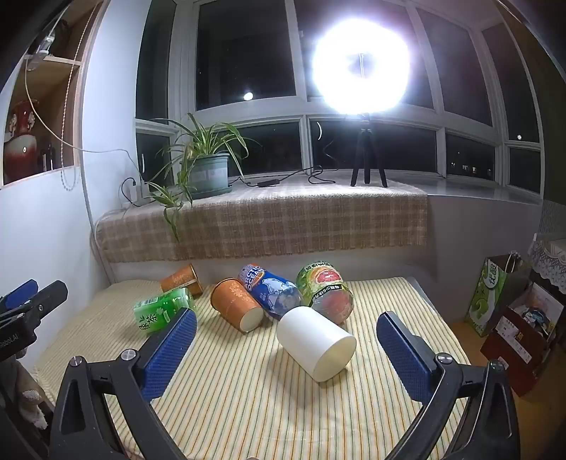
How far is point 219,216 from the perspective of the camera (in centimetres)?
46.3

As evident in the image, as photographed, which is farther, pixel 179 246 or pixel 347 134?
pixel 347 134

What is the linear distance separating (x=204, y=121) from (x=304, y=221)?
102.2 centimetres

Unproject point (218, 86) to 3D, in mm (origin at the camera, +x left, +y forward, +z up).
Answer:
(388, 994, 935)

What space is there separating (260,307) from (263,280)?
62 millimetres

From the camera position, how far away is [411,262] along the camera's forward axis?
490 millimetres

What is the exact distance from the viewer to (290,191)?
499 millimetres

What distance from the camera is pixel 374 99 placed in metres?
0.425

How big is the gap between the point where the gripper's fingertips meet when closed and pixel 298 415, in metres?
0.180

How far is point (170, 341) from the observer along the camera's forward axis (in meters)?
0.078

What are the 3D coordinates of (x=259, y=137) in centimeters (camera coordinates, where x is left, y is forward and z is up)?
(14.2, 112.8, 61.2)

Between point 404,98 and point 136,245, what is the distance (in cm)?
156.3

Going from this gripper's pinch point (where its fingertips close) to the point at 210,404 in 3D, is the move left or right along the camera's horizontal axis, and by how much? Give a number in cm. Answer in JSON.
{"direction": "left", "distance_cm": 9.6}

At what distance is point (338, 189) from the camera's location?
48.9 cm

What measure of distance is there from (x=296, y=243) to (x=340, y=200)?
13.5cm

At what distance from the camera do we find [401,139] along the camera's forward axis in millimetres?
1090

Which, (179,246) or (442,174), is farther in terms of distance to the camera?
(442,174)

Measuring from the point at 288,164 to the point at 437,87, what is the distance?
47.06 inches

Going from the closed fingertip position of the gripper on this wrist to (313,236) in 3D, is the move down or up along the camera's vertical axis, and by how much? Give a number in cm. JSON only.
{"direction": "up", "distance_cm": 5.6}

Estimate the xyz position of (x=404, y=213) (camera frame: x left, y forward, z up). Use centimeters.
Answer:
(-27.3, 44.1, 7.2)

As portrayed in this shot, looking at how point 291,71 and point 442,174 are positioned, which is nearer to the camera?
point 291,71

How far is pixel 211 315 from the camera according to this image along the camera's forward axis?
0.395 metres

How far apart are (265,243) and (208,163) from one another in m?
0.284

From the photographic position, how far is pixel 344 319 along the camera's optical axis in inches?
13.56

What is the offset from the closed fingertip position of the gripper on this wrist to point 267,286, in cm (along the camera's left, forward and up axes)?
(3.1, 24.6, -3.6)

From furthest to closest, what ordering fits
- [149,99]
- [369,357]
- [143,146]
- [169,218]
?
[149,99] → [143,146] → [169,218] → [369,357]

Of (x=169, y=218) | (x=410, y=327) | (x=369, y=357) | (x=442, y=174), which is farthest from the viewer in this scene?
(x=442, y=174)
